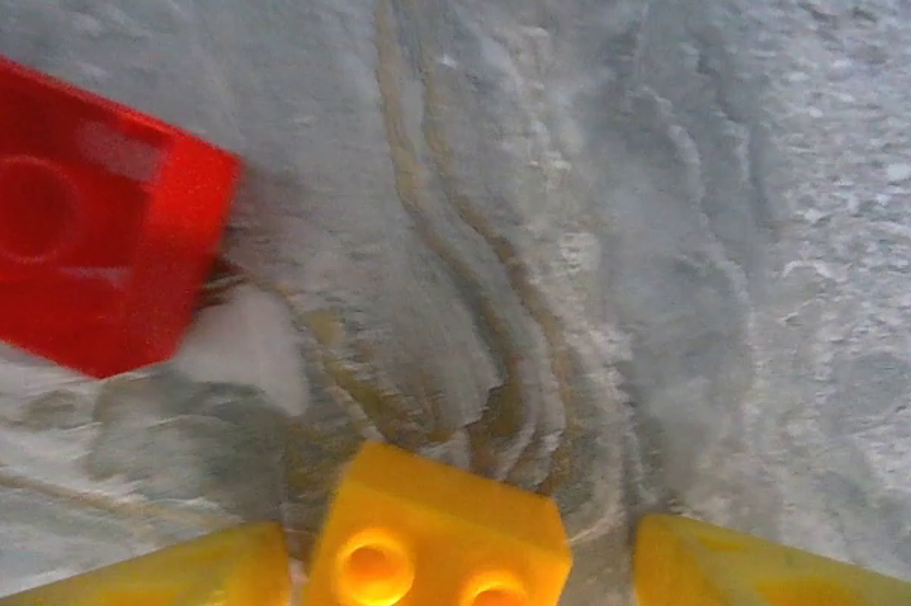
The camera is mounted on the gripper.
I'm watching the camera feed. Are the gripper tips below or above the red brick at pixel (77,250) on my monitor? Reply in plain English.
In the picture, the gripper tips are below the red brick at pixel (77,250).

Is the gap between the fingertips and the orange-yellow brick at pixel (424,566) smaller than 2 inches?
Yes

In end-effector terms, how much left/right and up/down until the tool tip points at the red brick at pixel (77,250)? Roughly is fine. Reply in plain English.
2 inches to the left and 2 inches up to line up with the red brick at pixel (77,250).

